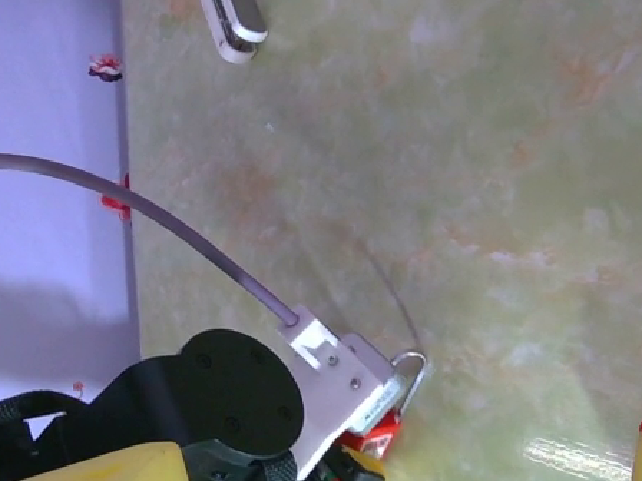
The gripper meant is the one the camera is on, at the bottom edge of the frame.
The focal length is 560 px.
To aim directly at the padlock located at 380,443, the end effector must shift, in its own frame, down.
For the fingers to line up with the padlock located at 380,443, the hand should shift 1.4 cm left.
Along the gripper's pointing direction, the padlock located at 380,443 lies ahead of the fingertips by 21.1 cm.
